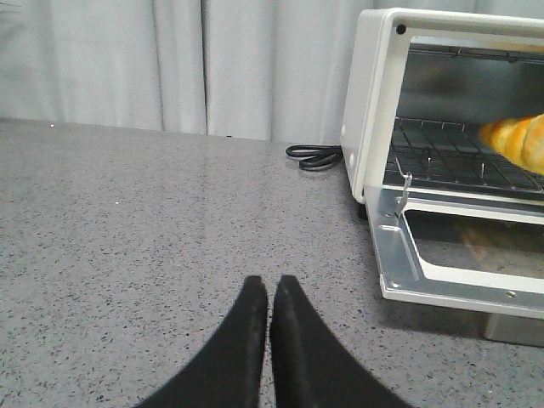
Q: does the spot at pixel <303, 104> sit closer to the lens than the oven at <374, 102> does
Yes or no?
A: no
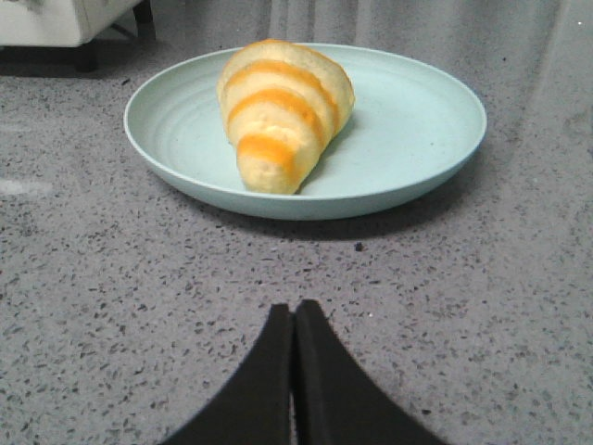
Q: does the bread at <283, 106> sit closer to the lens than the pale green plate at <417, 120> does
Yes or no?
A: yes
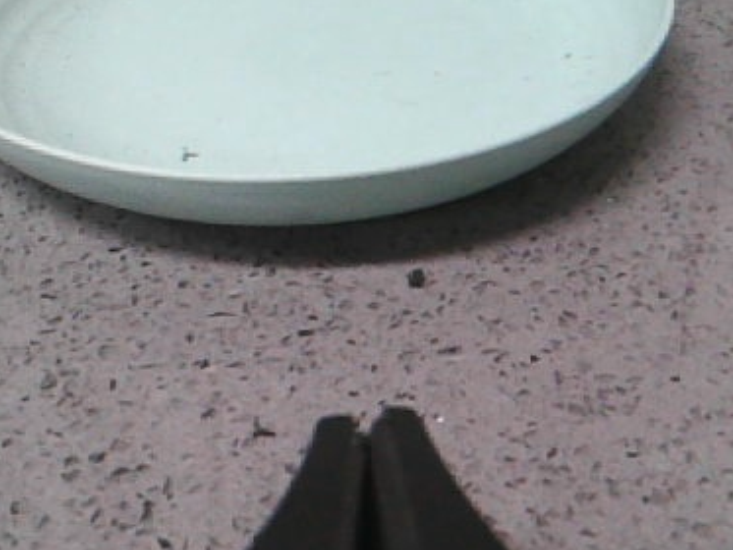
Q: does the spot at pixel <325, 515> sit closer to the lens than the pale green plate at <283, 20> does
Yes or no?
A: yes
